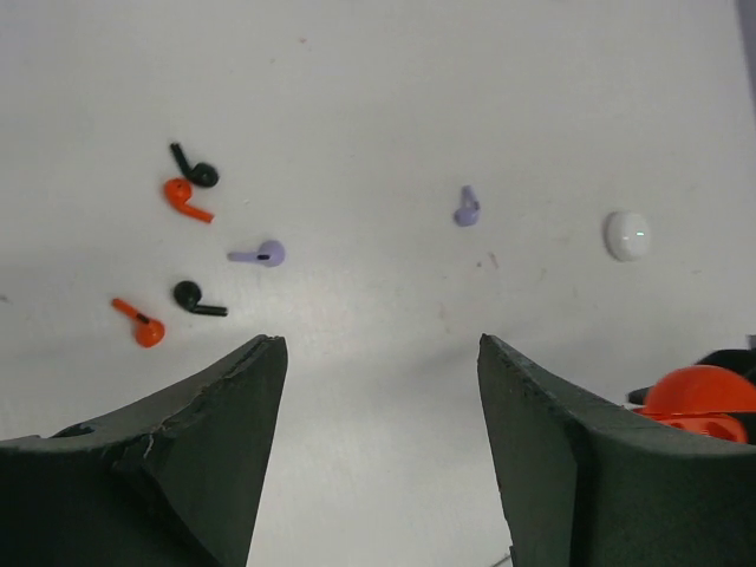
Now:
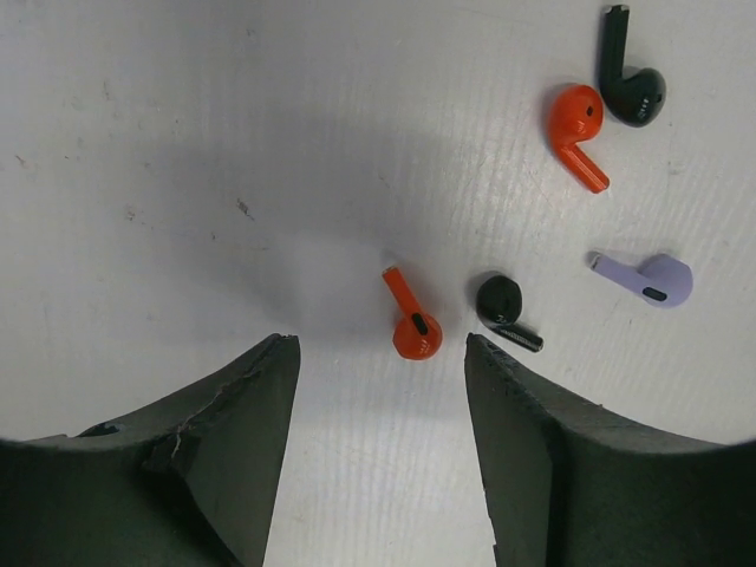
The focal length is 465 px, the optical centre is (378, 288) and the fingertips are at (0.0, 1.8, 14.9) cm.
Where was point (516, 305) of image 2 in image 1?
[199, 294]
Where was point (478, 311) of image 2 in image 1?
[179, 304]
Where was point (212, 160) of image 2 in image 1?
out of view
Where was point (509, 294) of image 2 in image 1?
[193, 289]
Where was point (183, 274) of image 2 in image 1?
out of view
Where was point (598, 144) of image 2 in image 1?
[196, 200]
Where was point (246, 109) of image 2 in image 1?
out of view
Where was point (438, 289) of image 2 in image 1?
[149, 301]
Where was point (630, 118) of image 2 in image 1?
[205, 184]
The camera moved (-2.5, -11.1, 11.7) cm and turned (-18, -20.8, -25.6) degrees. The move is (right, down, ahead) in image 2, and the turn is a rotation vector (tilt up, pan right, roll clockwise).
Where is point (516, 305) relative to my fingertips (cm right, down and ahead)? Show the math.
In image 1: (199, 294)
Lens distortion: small
With the camera's turn undone = (199, 294) rotated by (18, 20.8, 25.6) degrees = (414, 109)
Disparity in y = 109 - 305 = -196 px
Pixels from centre = 109 - 288 = -179 px
Depth = (focal length * move down - pixels from centre * move ahead) / disparity = (465 * (-11.1) - (-179) * 11.7) / (-196) = (-5161.5 - (-2094.3)) / (-196) = -3067.2 / (-196) = 15.6 cm
Right of the camera = (x - centre x) * depth / focal length = (516 - 378) * 15.6 / 465 = 4.6 cm
Down from the camera = (y - centre y) * depth / focal length = (305 - 288) * 15.6 / 465 = 0.6 cm
From the fingertips = (right, down, depth) - fingertips = (4.6, 0.6, 15.6) - (0.0, 1.8, 14.9) = (4.6, -1.2, 0.7) cm
Would closing now pinch that exact spot? maybe
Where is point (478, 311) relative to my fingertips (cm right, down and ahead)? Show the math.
In image 1: (179, 304)
Lens distortion: small
With the camera's turn undone = (179, 304) rotated by (18, 20.8, 25.6) degrees = (393, 112)
Disparity in y = 112 - 311 = -199 px
Pixels from centre = 112 - 288 = -176 px
Depth = (focal length * move down - pixels from centre * move ahead) / disparity = (465 * (-11.1) - (-176) * 11.7) / (-199) = (-5161.5 - (-2059.2)) / (-199) = -3102.3 / (-199) = 15.6 cm
Right of the camera = (x - centre x) * depth / focal length = (478 - 378) * 15.6 / 465 = 3.4 cm
Down from the camera = (y - centre y) * depth / focal length = (311 - 288) * 15.6 / 465 = 0.8 cm
From the fingertips = (right, down, depth) - fingertips = (3.4, 0.8, 15.6) - (0.0, 1.8, 14.9) = (3.4, -1.0, 0.7) cm
Would closing now pinch that exact spot? maybe
